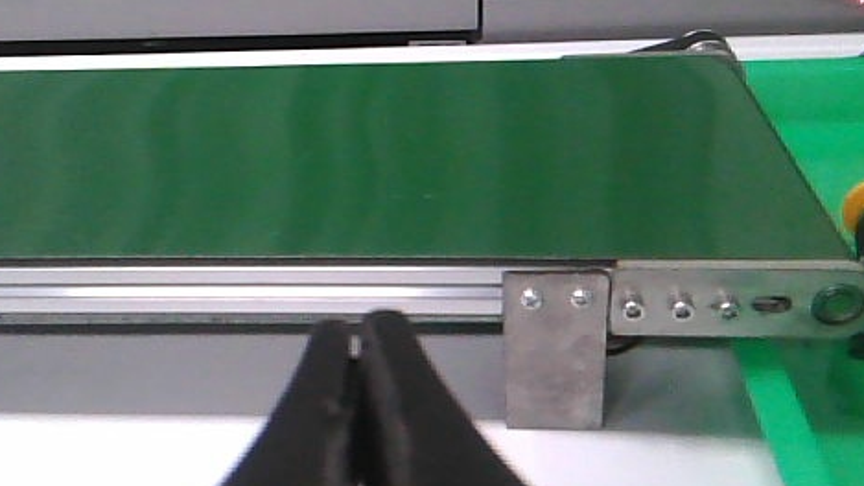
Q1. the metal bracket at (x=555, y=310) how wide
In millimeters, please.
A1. 33

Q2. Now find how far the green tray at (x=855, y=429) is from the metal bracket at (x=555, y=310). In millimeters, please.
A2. 115

